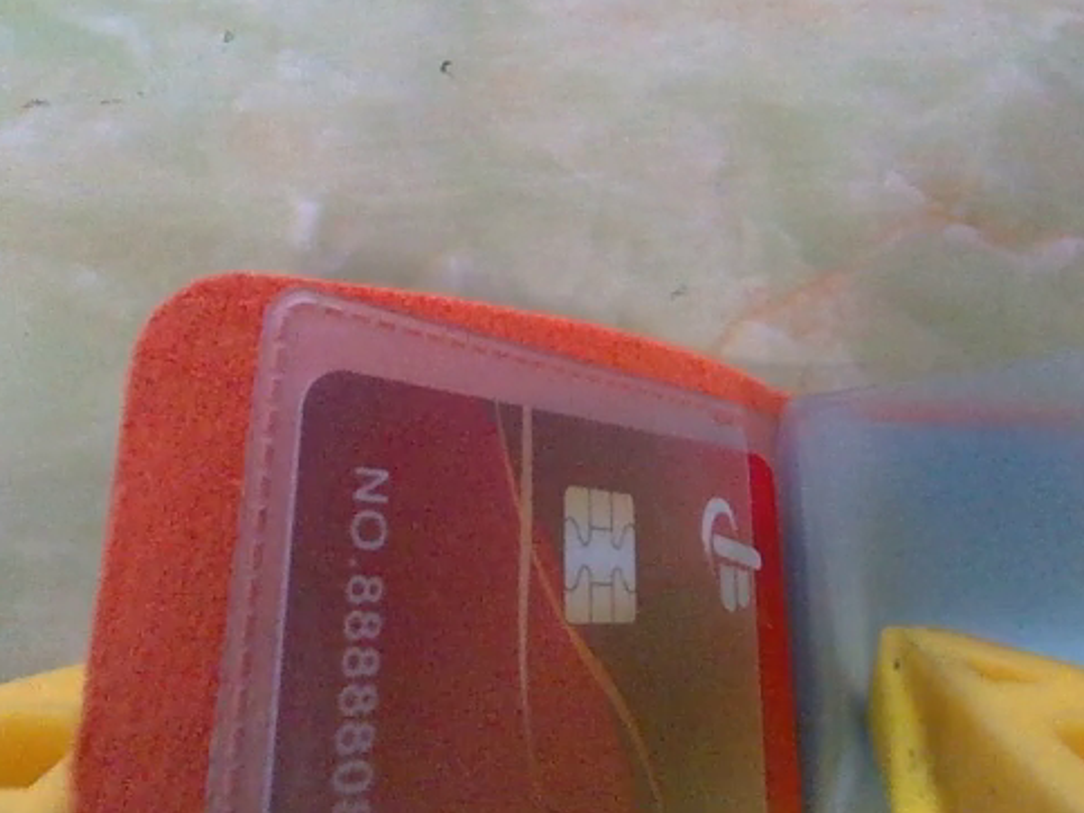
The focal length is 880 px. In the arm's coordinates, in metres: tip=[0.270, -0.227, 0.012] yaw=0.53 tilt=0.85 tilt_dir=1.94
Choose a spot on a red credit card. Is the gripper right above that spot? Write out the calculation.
Red credit card: at (524, 656)
Spot straight below the gripper: (578, 616)
Gap right in the image ≈ -0.009 m
Gap up in the image ≈ -0.004 m
Image right, in the arm's axes = (cos(yaw), sin(yaw)) = (cos(0.53), sin(0.53)) = (0.863, 0.506)
Image up, in the arm's axes = (-sin(yaw), cos(yaw)) = (-0.506, 0.863)
Move = gap right × image right + gap up × image up = -0.009 × (0.863, 0.506) + (-0.004) × (-0.506, 0.863) = (-0.006, -0.008) m
New position = tip + move = (0.270, -0.227) + (-0.006, -0.008) = (0.264, -0.235) m
Length of the move = √((-0.006)² + (-0.008)²) = 0.010 m
Lined up (within 0.02 m)? 0.010 < 0.02, so yes
